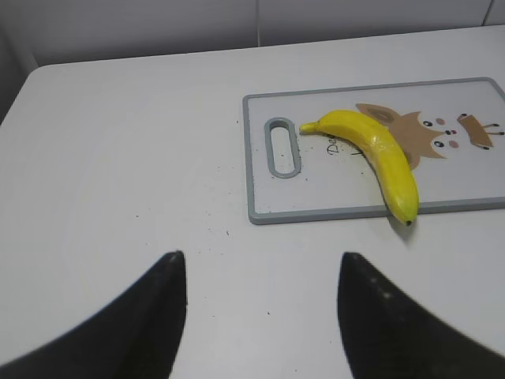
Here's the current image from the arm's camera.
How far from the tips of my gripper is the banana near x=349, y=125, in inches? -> 15.3 inches
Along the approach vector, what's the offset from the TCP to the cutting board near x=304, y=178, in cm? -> 33.3 centimetres
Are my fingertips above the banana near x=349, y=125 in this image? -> no
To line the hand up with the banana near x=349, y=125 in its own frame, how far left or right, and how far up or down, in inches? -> 4.4 inches right, 1.4 inches down
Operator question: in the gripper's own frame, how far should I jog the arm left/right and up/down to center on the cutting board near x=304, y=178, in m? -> 0.054 metres right, 0.089 metres down
